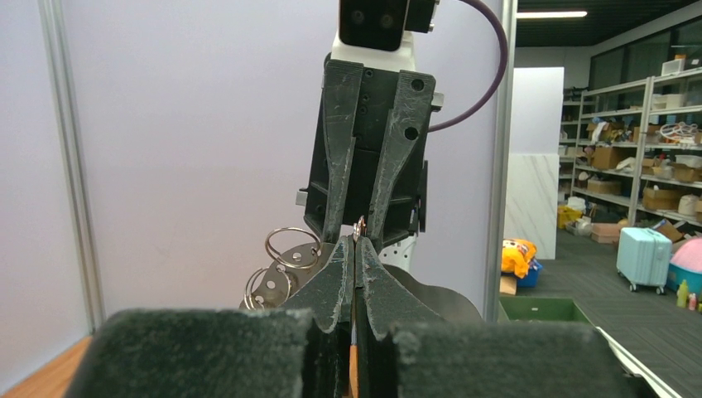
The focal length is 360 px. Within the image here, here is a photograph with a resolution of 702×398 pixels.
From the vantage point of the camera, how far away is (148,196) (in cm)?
88.2

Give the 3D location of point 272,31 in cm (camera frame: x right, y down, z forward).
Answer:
(-19.0, -38.3, 80.0)

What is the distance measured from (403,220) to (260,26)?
0.745 metres

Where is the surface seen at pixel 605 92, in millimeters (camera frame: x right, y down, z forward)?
(3530, -1563, 5037)

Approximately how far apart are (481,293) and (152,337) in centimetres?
93.0

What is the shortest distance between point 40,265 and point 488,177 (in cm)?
103.2

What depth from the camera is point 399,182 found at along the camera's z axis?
22.1 centimetres

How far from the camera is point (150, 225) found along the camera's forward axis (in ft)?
2.936

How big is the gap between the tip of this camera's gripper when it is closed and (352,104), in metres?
0.092

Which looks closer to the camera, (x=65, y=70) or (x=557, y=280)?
(x=65, y=70)

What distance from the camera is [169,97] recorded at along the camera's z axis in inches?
32.99

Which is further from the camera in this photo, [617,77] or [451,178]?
[617,77]

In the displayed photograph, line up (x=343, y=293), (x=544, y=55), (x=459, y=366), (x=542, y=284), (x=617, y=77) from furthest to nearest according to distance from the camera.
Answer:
(x=544, y=55) → (x=617, y=77) → (x=542, y=284) → (x=343, y=293) → (x=459, y=366)

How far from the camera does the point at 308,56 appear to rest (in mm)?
806

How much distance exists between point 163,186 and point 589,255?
14.322 feet

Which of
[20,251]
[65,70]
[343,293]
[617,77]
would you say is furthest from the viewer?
[617,77]

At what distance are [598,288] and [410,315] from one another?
12.244 ft

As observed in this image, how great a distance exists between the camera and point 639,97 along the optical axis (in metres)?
4.671

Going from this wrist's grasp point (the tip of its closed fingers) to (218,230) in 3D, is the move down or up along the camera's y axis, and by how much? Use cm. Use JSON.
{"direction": "down", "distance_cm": 5.3}

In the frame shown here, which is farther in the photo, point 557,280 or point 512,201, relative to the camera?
point 512,201

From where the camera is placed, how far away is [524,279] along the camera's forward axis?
10.172 feet

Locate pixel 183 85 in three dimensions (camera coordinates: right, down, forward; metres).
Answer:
(-0.407, -0.272, 0.832)

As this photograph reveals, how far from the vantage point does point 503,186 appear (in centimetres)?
82.1

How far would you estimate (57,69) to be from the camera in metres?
0.815

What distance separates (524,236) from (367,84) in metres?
4.116

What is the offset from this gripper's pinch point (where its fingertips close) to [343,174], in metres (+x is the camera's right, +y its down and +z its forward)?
(-0.006, -0.033, 0.046)

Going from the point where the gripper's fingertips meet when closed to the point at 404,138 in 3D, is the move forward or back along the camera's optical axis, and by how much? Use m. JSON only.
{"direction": "forward", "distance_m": 0.055}
